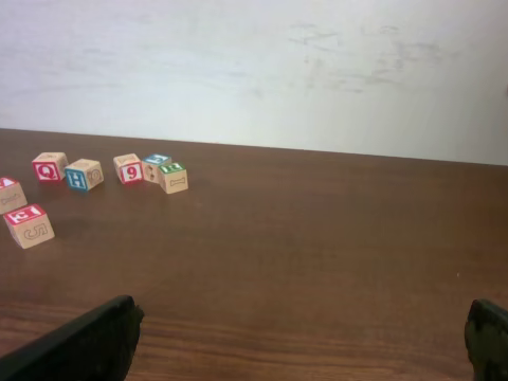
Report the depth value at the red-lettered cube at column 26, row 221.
34.7 centimetres
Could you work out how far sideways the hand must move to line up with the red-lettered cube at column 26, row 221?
28.1 centimetres to the left
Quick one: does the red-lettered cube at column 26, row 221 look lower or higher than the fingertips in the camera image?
higher
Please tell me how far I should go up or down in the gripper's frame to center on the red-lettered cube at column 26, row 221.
10.3 centimetres down
